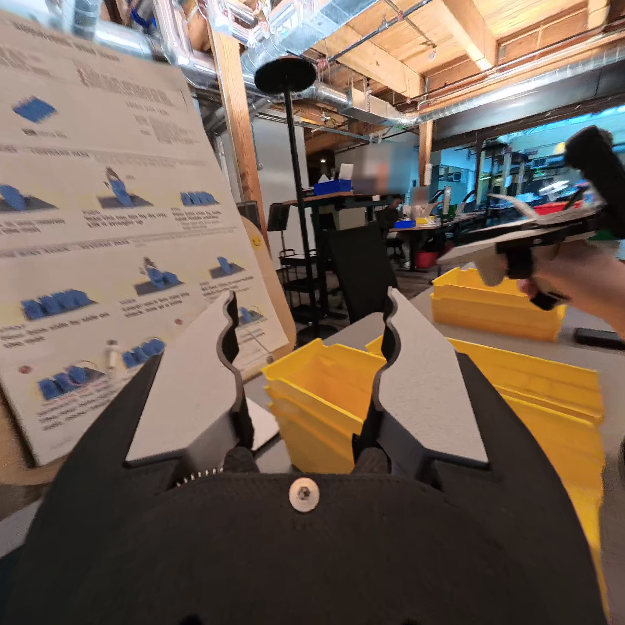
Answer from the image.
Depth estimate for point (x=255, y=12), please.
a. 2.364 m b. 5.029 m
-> a
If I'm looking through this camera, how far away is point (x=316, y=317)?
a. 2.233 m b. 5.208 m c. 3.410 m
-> a
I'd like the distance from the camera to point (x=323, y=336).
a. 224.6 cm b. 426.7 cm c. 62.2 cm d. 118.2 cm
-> a
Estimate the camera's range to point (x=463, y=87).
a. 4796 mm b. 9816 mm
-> a
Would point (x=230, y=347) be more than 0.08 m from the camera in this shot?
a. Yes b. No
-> a
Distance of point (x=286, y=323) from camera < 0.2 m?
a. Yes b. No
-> b
